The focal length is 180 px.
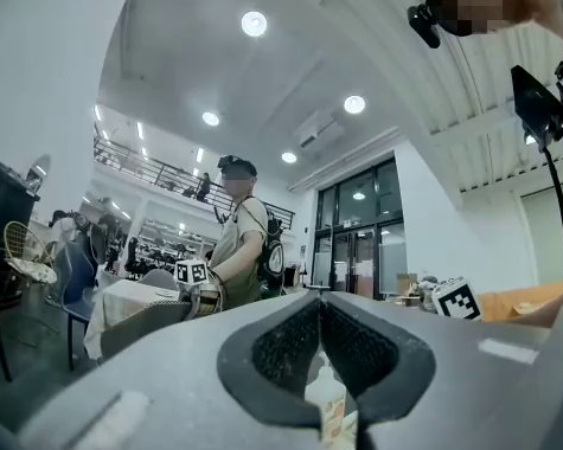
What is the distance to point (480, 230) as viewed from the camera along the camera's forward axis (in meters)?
1.99

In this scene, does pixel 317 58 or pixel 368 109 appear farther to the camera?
pixel 368 109

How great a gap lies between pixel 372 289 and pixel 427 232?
1.93m

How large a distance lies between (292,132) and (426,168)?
457.0 cm

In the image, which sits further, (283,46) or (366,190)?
(366,190)

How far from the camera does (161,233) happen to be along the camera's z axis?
209.84 inches

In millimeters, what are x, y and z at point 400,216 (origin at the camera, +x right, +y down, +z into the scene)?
(2884, -165, 3776)

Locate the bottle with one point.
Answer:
(327,396)

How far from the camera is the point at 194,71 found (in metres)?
4.05

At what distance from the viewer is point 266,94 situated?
4641 millimetres

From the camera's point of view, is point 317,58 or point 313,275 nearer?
point 317,58

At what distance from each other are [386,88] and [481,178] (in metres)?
2.68

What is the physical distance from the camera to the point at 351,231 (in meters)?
5.08

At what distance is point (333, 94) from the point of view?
13.439ft

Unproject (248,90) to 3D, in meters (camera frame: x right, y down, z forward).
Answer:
(-1.163, -4.003, 4.591)

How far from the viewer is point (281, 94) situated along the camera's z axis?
4555mm

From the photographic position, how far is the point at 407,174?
3523 mm

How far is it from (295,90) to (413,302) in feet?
19.62
